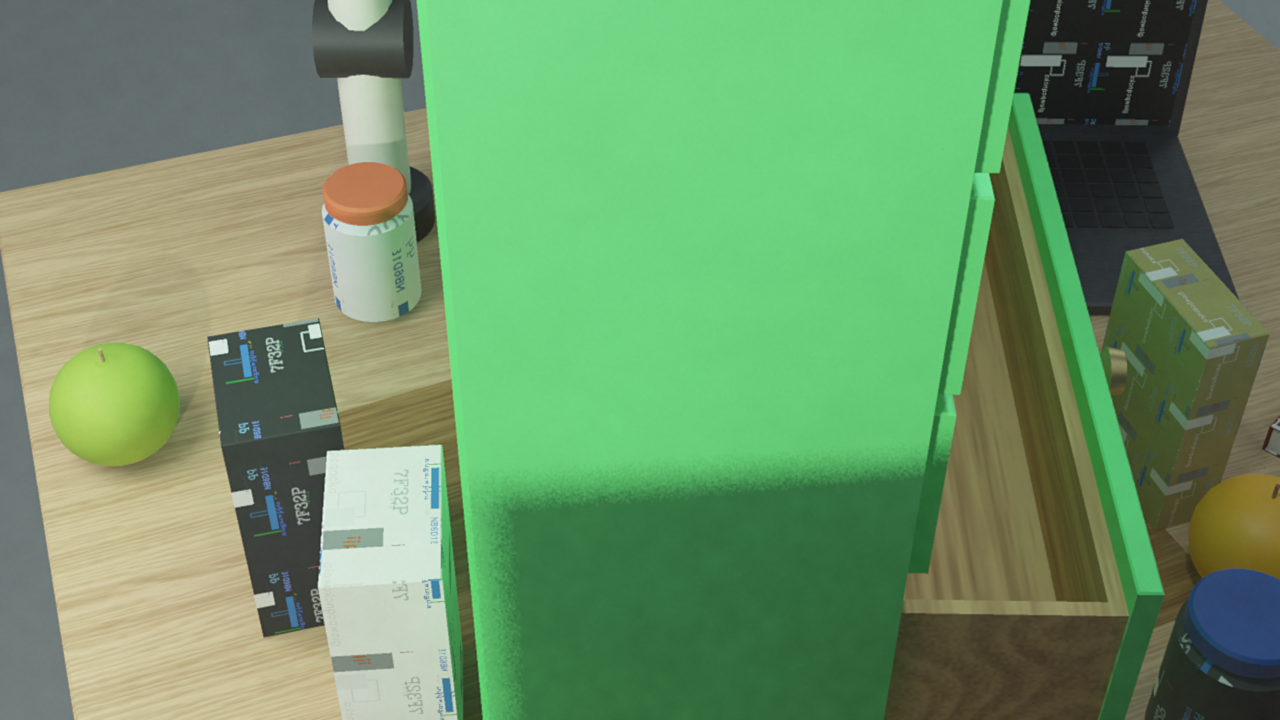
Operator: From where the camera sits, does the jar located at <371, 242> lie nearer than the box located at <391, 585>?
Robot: no
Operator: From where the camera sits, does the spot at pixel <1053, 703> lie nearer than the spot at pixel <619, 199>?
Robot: no
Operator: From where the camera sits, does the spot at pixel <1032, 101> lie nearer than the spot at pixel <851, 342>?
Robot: no
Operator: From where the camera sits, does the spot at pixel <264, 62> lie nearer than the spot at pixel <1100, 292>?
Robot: no
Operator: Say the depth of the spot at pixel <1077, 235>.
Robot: 130.1 centimeters
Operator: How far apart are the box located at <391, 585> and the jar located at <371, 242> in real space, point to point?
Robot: 39.6 centimeters
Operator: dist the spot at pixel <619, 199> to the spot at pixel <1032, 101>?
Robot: 83.9 centimeters
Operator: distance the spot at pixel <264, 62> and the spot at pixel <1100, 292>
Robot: 226.7 centimeters
